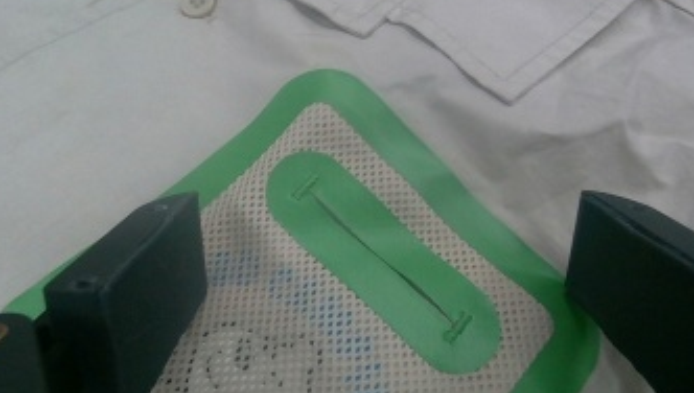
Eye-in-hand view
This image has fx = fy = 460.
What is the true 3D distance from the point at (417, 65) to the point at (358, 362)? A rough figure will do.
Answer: 7 centimetres
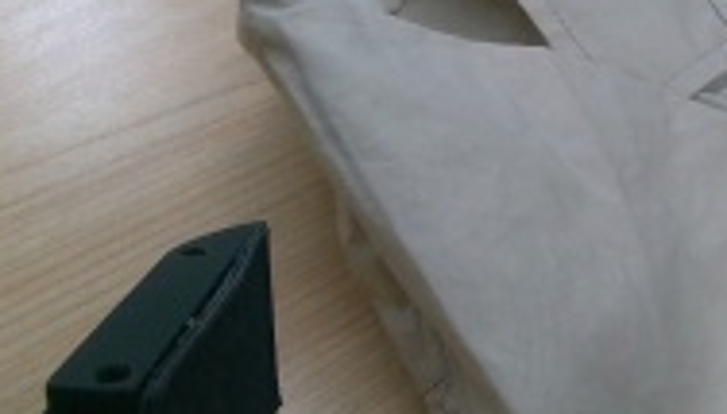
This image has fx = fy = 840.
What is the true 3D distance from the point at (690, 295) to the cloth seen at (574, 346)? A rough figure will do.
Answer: 5 centimetres
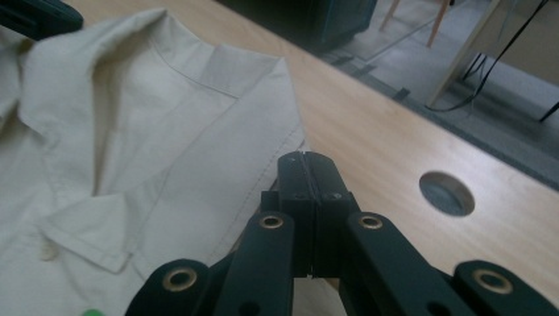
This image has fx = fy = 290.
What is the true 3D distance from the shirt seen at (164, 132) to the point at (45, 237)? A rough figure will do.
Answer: 11 centimetres
